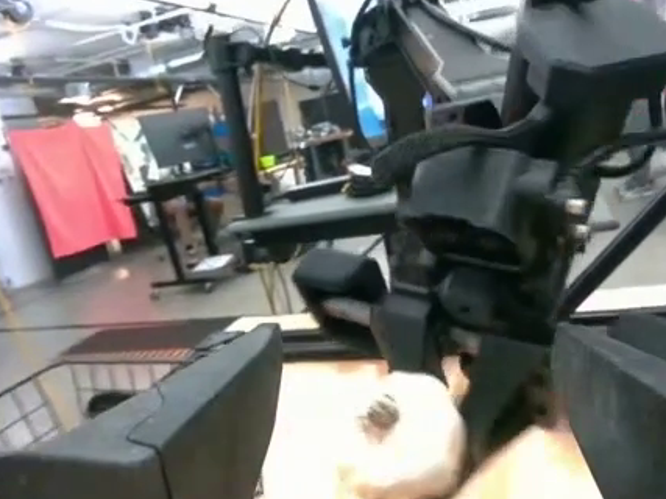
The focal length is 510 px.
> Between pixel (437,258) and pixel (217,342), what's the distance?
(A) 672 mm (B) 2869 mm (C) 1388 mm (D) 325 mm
(A)
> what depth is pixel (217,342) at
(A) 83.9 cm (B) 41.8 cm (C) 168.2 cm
(A)
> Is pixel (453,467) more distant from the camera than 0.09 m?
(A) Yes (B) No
(A)
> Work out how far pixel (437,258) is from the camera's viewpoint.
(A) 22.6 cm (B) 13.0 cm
(A)
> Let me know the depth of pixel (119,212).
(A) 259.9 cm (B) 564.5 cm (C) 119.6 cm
(B)
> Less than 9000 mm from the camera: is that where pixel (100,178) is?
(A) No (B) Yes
(B)
